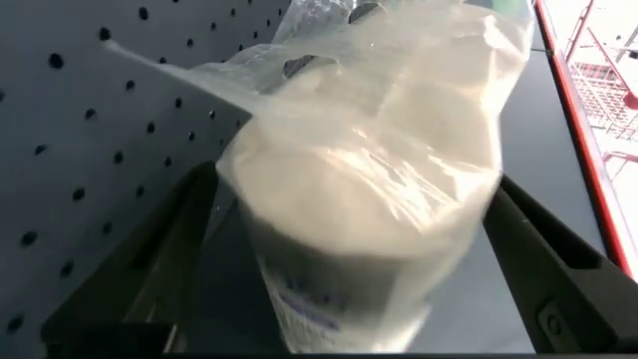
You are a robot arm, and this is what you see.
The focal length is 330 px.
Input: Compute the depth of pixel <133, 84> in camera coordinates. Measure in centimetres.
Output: About 17.3 cm.
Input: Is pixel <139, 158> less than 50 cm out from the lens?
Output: Yes.
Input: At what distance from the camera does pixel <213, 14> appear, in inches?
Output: Roughly 8.8 in.
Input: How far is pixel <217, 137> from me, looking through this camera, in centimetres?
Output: The camera is 25.5 cm from pixel <217, 137>.
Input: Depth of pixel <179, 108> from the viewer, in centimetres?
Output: It's roughly 21.0 cm from the lens.
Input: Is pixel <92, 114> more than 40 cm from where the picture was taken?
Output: No.
